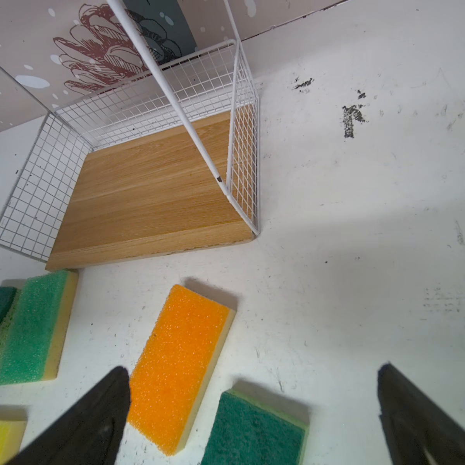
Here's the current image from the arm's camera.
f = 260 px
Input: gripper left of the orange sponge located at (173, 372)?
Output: Nope
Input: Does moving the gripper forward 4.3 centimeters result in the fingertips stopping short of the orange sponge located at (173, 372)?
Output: Yep
